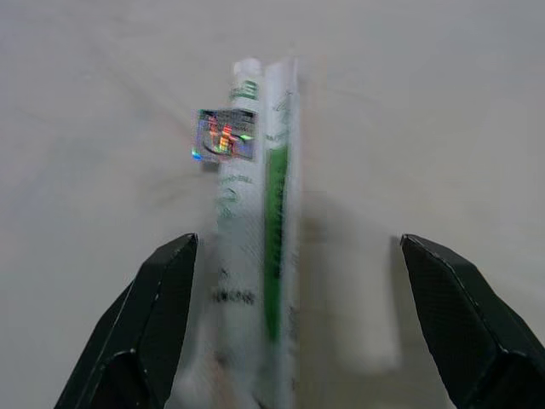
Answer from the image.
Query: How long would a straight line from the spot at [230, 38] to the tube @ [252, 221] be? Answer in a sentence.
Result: The straight-line distance between the spot at [230, 38] and the tube @ [252, 221] is 10.9 cm.
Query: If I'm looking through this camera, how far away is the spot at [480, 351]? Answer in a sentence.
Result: From the look of it, the spot at [480, 351] is 6.9 cm from the camera.
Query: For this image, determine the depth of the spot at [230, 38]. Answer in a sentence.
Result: The range from the camera to the spot at [230, 38] is 18.0 cm.
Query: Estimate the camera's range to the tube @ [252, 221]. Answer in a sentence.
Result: The tube @ [252, 221] sits 12.4 cm from the camera.
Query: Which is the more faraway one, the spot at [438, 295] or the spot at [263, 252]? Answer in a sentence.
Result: Looking at the spot at [438, 295] and the spot at [263, 252], the one further back is the spot at [263, 252].
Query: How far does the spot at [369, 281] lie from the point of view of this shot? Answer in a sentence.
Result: The spot at [369, 281] is at a depth of 12.3 cm.
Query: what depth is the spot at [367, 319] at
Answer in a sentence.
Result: Along the camera's viewing axis, the spot at [367, 319] is 11.6 cm out.
